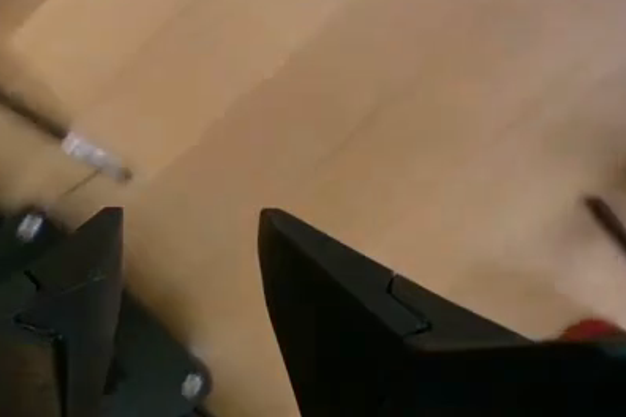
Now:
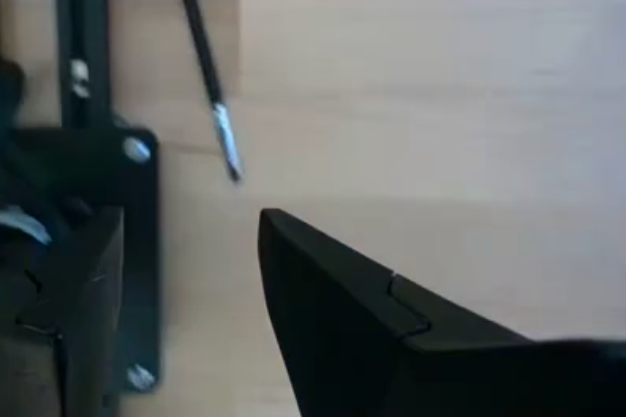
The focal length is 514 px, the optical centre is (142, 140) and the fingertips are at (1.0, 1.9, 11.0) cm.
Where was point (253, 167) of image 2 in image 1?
[133, 158]
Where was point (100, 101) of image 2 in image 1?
out of view
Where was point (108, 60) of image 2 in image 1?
out of view
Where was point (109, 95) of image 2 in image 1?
out of view
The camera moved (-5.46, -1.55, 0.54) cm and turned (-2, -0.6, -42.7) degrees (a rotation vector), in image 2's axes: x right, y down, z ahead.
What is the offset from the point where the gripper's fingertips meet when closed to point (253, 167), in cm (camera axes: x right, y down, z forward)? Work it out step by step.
In image 1: (133, 158)
Lens distortion: small
Corrected for the turn = (133, 158) rotated by (2, 0.6, 42.7) degrees = (134, 133)
Shift in x = 134 - 253 = -119 px
Pixels from centre = 134 - 142 = -8 px
Depth = (focal length * move right - pixels from centre * move ahead) / shift = (514 * (-5.46) - (-8) * 0.54) / (-119) = (-2806.44 - (-4.32)) / (-119) = -2802.12 / (-119) = 23.5 cm
Right of the camera = (x - centre x) * depth / focal length = (253 - 142) * 23.5 / 514 = 5.1 cm
Down from the camera = (y - centre y) * depth / focal length = (167 - 140) * 23.5 / 514 = 1.2 cm
From the fingertips = (right, down, depth) - fingertips = (5.1, 1.2, 23.5) - (1.0, 1.9, 11.0) = (4.1, -0.7, 12.5) cm
Is that point where the fingertips would close? no
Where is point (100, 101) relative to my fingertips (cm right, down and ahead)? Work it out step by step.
In image 1: out of view, so can't triangulate
Estimated depth ≈ 22.5 cm
Right of the camera = (x - centre x) * depth / focal length = (100 - 142) * 22.5 / 514 = -1.8 cm
Down from the camera = (y - centre y) * depth / focal length = (101 - 140) * 22.5 / 514 = -1.7 cm
From the fingertips = (right, down, depth) - fingertips = (-1.8, -1.7, 22.5) - (1.0, 1.9, 11.0) = (-2.8, -3.6, 11.5) cm
Is that point where the fingertips would close? no
